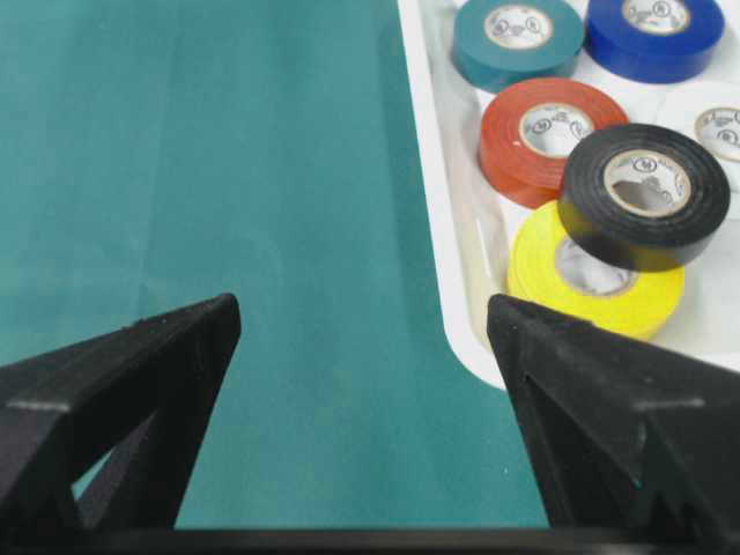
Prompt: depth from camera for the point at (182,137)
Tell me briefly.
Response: Along the camera's viewing axis, the point at (182,137) is 40.6 centimeters out.

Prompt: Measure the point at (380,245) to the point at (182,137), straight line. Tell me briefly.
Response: The estimated distance from the point at (182,137) to the point at (380,245) is 13.1 centimeters.

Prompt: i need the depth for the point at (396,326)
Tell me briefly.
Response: The estimated depth of the point at (396,326) from the camera is 33.6 centimeters.

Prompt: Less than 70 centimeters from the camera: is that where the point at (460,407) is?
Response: Yes

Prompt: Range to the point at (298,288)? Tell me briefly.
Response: The depth of the point at (298,288) is 35.0 centimeters.

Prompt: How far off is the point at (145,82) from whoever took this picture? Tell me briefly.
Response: From where the picture was taken, the point at (145,82) is about 43.0 centimeters away.

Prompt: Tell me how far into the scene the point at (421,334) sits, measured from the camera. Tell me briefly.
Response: The point at (421,334) lies at roughly 33.3 centimeters from the camera.

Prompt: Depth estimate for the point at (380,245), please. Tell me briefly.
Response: The camera is separated from the point at (380,245) by 36.1 centimeters.

